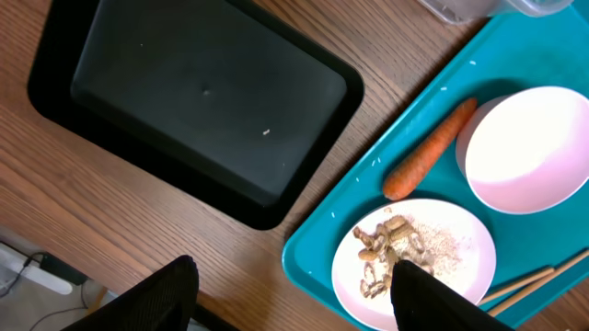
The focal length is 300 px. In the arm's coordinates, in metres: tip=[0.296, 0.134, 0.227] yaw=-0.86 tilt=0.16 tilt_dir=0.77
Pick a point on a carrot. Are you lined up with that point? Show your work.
Carrot: at (406, 177)
Going straight down, the gripper lands at: (296, 133)
Offset right in the image ≈ 0.111 m
Offset up in the image ≈ -0.039 m
Image right, in the arm's axes = (cos(yaw), sin(yaw)) = (cos(-0.86), sin(-0.86)) = (0.652, -0.758)
Image up, in the arm's axes = (-sin(yaw), cos(yaw)) = (0.758, 0.652)
Move = offset right × image right + offset up × image up = 0.111 × (0.652, -0.758) + (-0.039) × (0.758, 0.652) = (0.043, -0.110) m
Goal = tip + move = (0.296, 0.134) + (0.043, -0.110) = (0.339, 0.024) m
Length of the move = √(0.043² + (-0.110)²) = 0.118 m
Lined up (within 0.02 m)? 0.118 ≥ 0.02, so no
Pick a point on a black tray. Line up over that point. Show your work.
Black tray: at (195, 74)
Going straight down, the gripper lands at: (296, 133)
Offset right in the image ≈ -0.104 m
Offset up in the image ≈ 0.059 m
Image right, in the arm's axes = (cos(yaw), sin(yaw)) = (cos(-0.86), sin(-0.86)) = (0.652, -0.758)
Image up, in the arm's axes = (-sin(yaw), cos(yaw)) = (0.758, 0.652)
Move = offset right × image right + offset up × image up = -0.104 × (0.652, -0.758) + 0.059 × (0.758, 0.652) = (-0.023, 0.117) m
Goal = tip + move = (0.296, 0.134) + (-0.023, 0.117) = (0.273, 0.251) m
Length of the move = √((-0.023)² + 0.117²) = 0.119 m
Lined up before the move (within 0.02 m)? 0.119 ≥ 0.02, so no
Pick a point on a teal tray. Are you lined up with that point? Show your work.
Teal tray: at (526, 51)
Going straight down, the gripper lands at: (296, 133)
Offset right in the image ≈ 0.221 m
Offset up in the image ≈ 0.085 m
Image right, in the arm's axes = (cos(yaw), sin(yaw)) = (cos(-0.86), sin(-0.86)) = (0.652, -0.758)
Image up, in the arm's axes = (-sin(yaw), cos(yaw)) = (0.758, 0.652)
Move = offset right × image right + offset up × image up = 0.221 × (0.652, -0.758) + 0.085 × (0.758, 0.652) = (0.209, -0.112) m
Goal = tip + move = (0.296, 0.134) + (0.209, -0.112) = (0.505, 0.022) m
Length of the move = √(0.209² + (-0.112)²) = 0.237 m
Lined up (within 0.02 m)? 0.237 ≥ 0.02, so no
